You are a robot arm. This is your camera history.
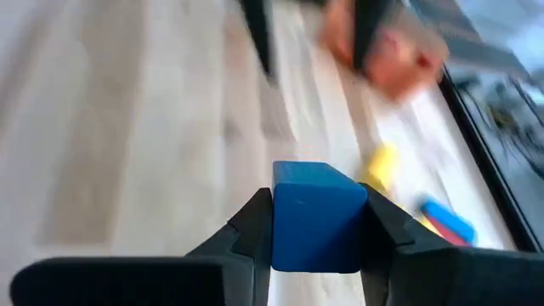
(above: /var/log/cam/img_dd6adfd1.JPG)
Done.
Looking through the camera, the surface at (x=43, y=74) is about 0.252 m away.
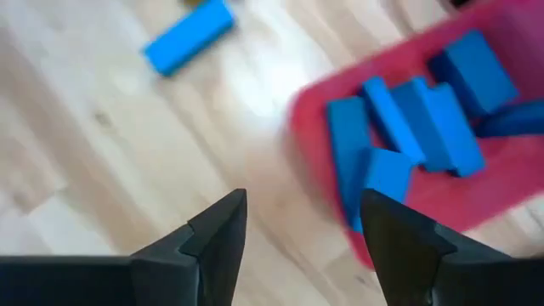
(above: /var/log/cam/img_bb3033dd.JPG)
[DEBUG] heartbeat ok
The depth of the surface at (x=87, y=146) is 0.232 m.
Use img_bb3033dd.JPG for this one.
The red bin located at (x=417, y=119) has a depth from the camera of 0.215 m.
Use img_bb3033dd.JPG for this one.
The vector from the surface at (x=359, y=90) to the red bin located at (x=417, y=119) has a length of 0.051 m.
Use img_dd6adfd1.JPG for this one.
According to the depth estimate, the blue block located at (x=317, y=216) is 0.085 m from the camera.
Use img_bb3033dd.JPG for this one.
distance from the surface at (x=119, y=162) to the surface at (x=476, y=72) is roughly 0.293 m
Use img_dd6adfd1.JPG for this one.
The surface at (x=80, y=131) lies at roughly 0.240 m from the camera.
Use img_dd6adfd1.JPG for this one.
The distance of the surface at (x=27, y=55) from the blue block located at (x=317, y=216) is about 0.321 m.
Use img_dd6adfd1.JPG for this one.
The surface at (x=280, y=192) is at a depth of 0.084 m.
